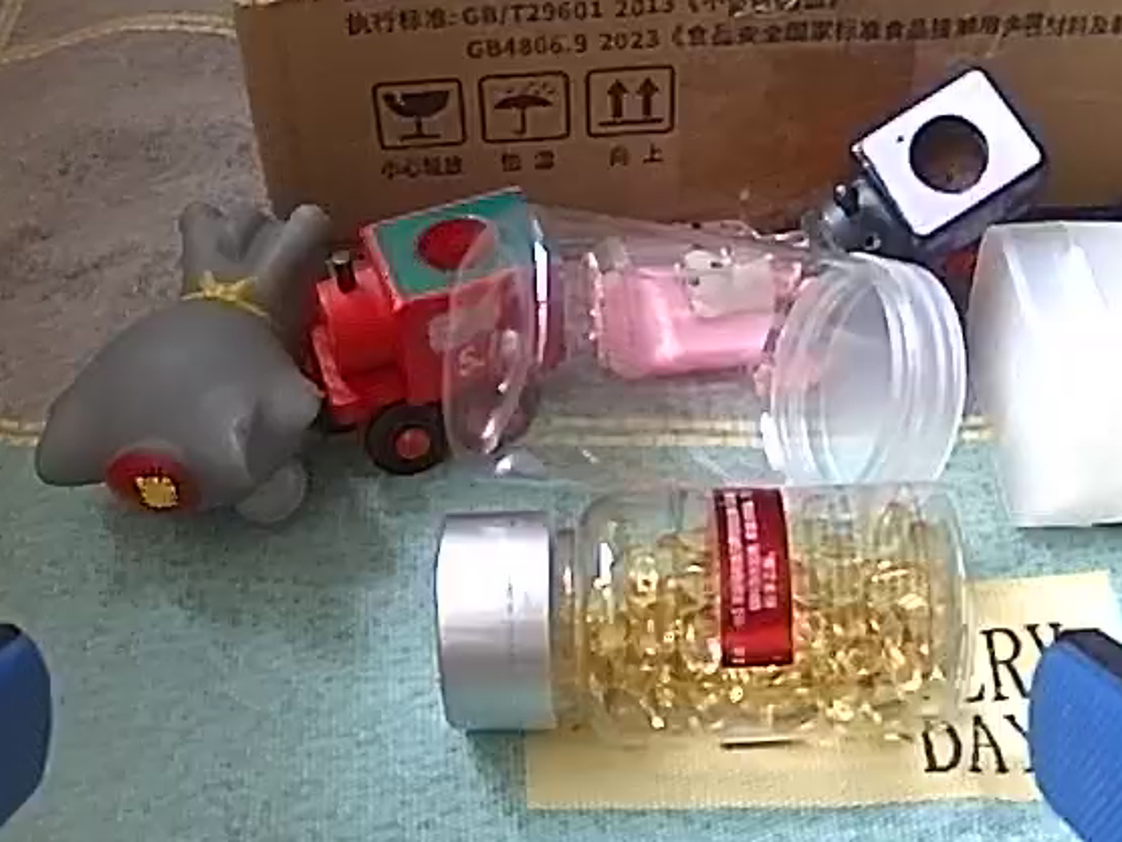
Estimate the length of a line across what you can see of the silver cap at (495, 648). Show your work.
Physical span ≈ 3.8 cm
Opposite edges: (495, 513), (495, 729)
Apparent span = 729 - 513 = 216 px
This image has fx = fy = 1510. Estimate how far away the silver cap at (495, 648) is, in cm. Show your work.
Distance from the camera = focal length · physical span / apparent span = 1510 · 3.8 / 216 = 26.6 cm
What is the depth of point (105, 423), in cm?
28.9
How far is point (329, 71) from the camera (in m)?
0.330
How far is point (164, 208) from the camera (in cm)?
38.5
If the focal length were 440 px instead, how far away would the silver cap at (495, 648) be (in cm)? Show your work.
Distance from the camera = focal length · physical span / apparent span = 440 · 3.8 / 216 = 7.7 cm
